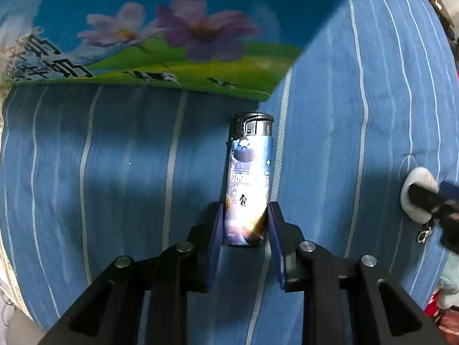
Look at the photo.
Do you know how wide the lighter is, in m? Around 0.026 m
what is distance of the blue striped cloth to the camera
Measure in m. Around 0.160 m
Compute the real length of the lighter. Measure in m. Around 0.081 m
